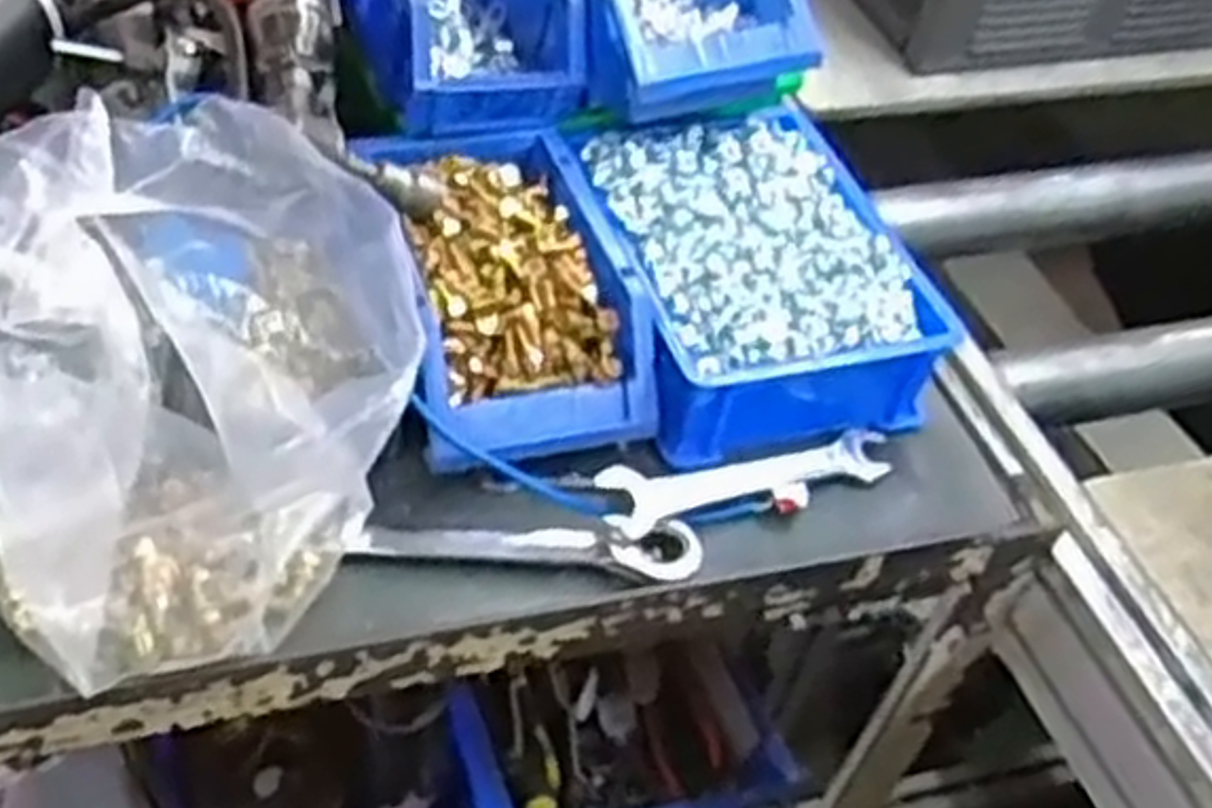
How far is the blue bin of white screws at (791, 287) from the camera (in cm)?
75.0
